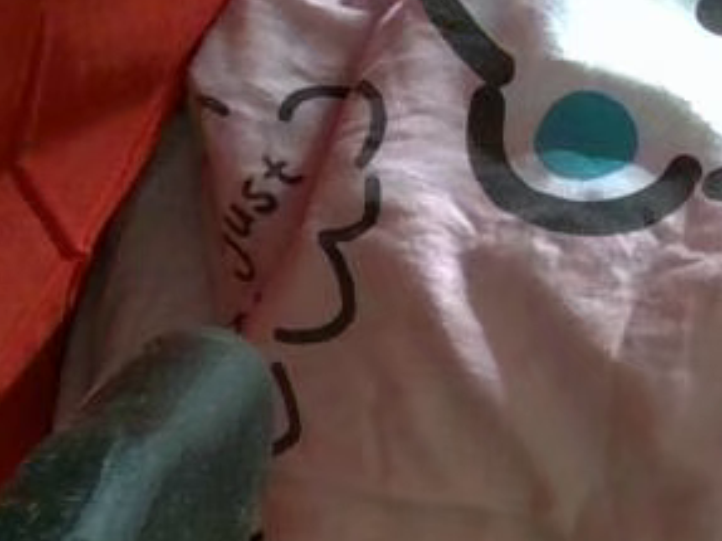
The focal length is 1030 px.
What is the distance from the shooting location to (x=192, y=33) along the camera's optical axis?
13.14 inches

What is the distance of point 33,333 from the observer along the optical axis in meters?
0.301

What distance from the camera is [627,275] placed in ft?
0.793

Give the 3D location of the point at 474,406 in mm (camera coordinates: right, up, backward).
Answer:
(29, -35, -261)

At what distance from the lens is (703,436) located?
0.763ft

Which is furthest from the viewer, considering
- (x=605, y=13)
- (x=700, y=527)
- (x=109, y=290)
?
(x=109, y=290)

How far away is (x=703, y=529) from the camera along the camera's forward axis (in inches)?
9.41

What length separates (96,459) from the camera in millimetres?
74

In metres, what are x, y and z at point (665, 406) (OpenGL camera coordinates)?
(0.073, -0.033, -0.236)

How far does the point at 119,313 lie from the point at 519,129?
0.551 feet

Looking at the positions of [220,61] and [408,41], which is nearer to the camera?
[408,41]

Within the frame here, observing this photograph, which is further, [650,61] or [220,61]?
[220,61]

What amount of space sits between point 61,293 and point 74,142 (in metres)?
0.045

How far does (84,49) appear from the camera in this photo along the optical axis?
26.9 cm

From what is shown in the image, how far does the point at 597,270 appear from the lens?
0.804ft

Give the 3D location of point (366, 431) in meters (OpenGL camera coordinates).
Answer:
(0.002, -0.045, -0.280)

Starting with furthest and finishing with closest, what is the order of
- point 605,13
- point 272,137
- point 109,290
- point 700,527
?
1. point 109,290
2. point 272,137
3. point 605,13
4. point 700,527

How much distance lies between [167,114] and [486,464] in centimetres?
15.7

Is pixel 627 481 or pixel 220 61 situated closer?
pixel 627 481

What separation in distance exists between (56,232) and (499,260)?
4.81 inches

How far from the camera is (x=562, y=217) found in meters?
0.253

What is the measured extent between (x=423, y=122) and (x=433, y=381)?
0.232 ft
